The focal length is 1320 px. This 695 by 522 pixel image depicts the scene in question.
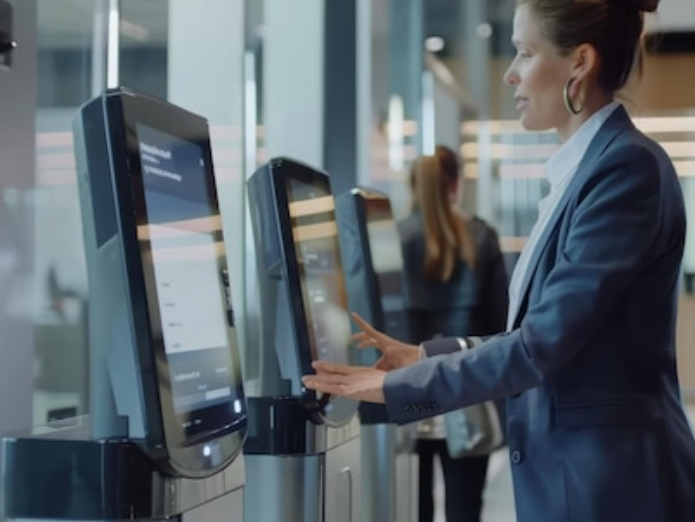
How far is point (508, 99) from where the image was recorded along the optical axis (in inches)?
419

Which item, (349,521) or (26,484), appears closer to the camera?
(26,484)

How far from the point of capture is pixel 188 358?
74.9 inches

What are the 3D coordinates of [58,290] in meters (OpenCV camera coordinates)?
(-0.61, 0.06, 2.78)

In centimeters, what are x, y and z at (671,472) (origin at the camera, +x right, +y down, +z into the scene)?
(50, 32, 202)

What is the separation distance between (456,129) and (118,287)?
7506 millimetres

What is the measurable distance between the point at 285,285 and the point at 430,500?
2337 millimetres

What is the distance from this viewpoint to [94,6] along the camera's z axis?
298 cm

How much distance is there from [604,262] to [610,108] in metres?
0.30

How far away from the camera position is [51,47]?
2.72m

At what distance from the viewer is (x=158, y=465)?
179 centimetres

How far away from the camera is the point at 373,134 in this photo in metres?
6.08

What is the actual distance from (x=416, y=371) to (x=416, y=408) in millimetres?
56

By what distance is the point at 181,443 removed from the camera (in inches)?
71.2

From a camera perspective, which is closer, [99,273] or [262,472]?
[99,273]

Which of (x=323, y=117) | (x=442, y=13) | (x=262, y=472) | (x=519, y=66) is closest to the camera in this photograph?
(x=519, y=66)

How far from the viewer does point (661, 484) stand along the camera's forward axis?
2001mm

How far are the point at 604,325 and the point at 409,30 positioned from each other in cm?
603

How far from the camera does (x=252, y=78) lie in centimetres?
461

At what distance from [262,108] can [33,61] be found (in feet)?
8.11

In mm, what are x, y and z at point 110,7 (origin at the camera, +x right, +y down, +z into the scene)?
(-552, -588, 3074)

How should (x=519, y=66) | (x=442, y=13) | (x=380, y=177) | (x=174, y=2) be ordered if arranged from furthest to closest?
1. (x=442, y=13)
2. (x=380, y=177)
3. (x=174, y=2)
4. (x=519, y=66)

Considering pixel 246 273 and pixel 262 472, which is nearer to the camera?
pixel 262 472
